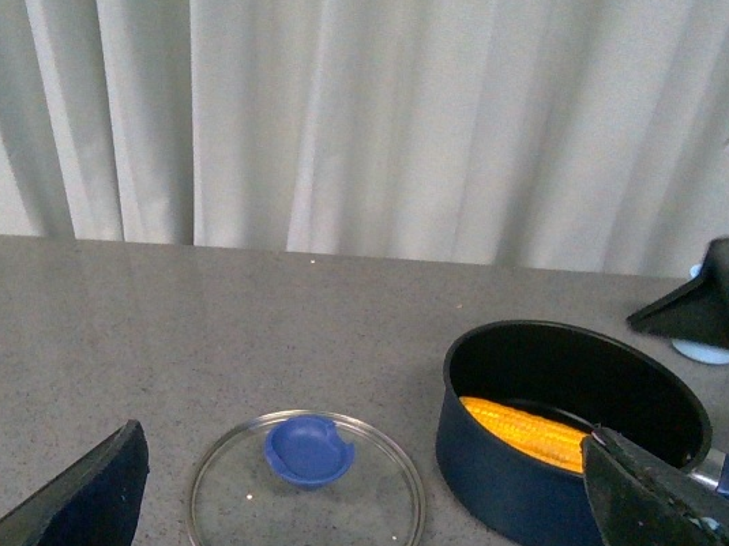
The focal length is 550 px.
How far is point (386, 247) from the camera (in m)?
0.75
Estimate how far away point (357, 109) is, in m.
0.65
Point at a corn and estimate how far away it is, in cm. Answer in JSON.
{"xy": [551, 443], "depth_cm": 38.1}
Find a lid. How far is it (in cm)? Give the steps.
Position in the image: (293, 542)
Opposite edges: (188, 509), (424, 509)
Span in the image = 424 - 188 = 236 px
Actual span: about 16.5 cm
Distance = focal length * actual span / span in the image = 550 * 16.5 / 236 = 38.5 cm
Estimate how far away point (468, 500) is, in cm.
37.6
